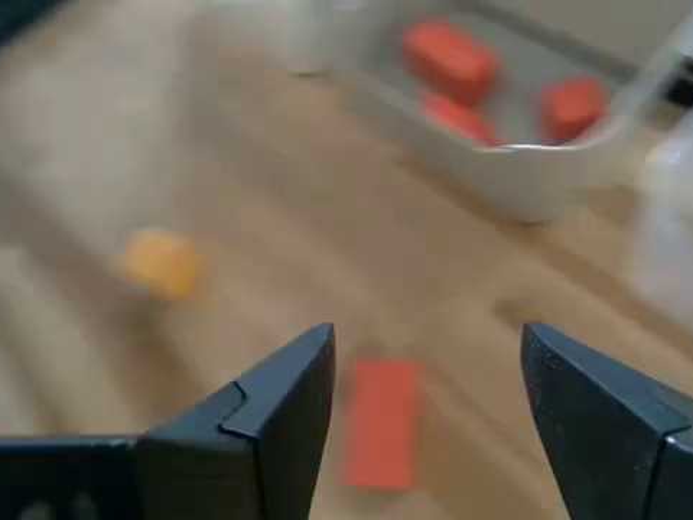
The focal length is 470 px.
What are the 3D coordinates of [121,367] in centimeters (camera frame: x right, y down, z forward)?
(-13.7, 6.6, 29.9)

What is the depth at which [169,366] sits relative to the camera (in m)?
0.292

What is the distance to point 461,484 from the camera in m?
0.225

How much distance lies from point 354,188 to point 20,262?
24.7 cm

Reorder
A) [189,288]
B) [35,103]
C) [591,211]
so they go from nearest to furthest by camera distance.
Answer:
[591,211], [189,288], [35,103]

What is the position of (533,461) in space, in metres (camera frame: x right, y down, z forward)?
(0.092, 0.099, 0.221)

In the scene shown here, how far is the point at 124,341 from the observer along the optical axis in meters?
0.307

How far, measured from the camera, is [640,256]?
25.3 cm

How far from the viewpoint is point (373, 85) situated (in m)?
0.279

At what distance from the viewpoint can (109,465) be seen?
0.121 ft

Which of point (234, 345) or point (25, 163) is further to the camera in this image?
point (25, 163)

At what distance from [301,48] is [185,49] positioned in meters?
0.110

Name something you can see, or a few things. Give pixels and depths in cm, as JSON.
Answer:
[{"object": "red block", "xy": [383, 419], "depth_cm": 22.9}]

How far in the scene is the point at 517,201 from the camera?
0.843 feet

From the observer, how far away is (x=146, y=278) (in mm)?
286

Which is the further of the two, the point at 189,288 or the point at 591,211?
the point at 189,288

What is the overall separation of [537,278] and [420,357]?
0.268ft

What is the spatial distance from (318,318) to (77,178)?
0.238 metres
